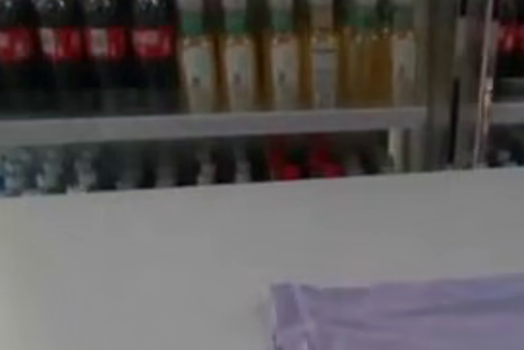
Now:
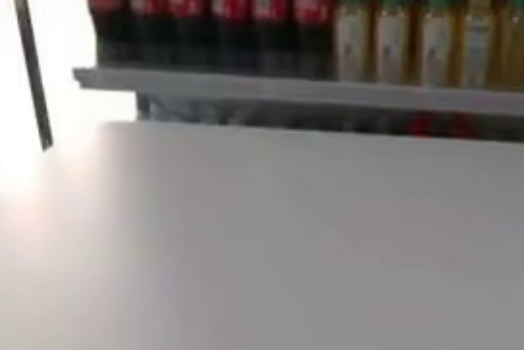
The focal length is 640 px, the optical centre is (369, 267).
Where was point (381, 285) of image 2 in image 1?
out of view
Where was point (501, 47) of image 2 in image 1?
[348, 66]
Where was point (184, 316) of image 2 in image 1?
out of view
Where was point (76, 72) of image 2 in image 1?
out of view
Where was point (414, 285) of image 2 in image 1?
[346, 345]
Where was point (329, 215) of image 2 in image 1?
[242, 282]
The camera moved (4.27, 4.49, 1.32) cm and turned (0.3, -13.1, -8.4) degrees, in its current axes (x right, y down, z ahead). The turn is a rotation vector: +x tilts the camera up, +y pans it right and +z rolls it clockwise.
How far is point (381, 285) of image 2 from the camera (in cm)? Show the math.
Match in image 1: out of view, so can't triangulate
Estimated depth ~ 38.1 cm
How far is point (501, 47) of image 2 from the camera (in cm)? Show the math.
Match in image 1: (348, 66)
Lens distortion: small
With the camera's turn undone = (348, 66) rotated by (-0.3, 13.1, 8.4) degrees = (526, 75)
Disparity in y = 75 - 47 = 28 px
Pixels from centre = 75 - 267 = -192 px
Depth = (focal length * move down - pixels from centre * move ahead) / disparity = (640 * 4.49 - (-192) * 1.32) / 28 = (2873.6 - (-253.44)) / 28 = 3127.04 / 28 = 111.7 cm
